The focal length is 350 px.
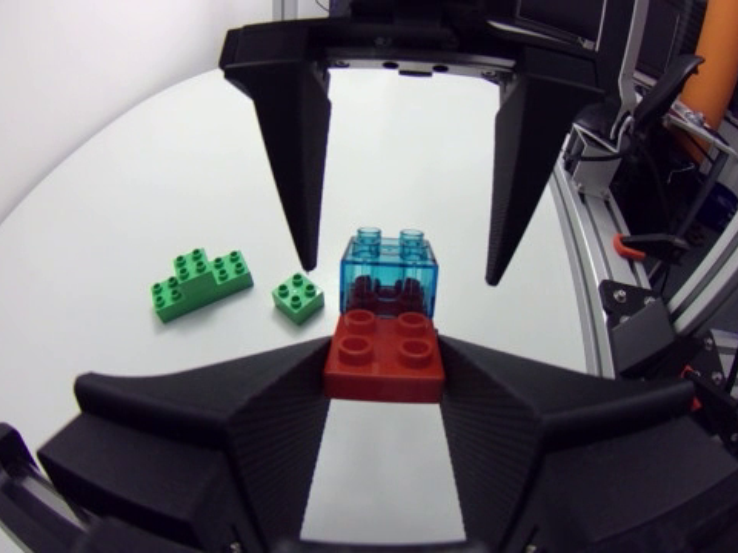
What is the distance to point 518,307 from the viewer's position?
306mm

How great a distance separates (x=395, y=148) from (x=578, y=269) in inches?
11.96

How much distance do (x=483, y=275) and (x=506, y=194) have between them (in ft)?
0.749

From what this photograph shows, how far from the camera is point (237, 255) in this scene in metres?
0.303

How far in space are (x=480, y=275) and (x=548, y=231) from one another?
0.421ft

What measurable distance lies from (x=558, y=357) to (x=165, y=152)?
59.3 cm

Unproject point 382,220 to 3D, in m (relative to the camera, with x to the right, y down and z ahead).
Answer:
(0.014, -0.061, 0.376)

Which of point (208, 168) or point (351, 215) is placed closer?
point (351, 215)

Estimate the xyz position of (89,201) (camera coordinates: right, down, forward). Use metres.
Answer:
(-0.410, -0.098, 0.382)

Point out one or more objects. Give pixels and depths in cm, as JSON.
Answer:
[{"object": "red brick", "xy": [385, 357], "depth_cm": 9.5}, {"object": "translucent blue brick", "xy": [391, 277], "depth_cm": 11.3}]

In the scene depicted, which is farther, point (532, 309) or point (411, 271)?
point (532, 309)

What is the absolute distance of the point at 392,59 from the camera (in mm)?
114

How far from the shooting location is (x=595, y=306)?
270 millimetres

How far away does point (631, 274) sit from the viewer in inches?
11.24

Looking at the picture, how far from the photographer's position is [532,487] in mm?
38

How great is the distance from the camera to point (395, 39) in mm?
106

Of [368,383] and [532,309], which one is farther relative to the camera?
[532,309]

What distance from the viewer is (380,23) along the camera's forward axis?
9.9 centimetres
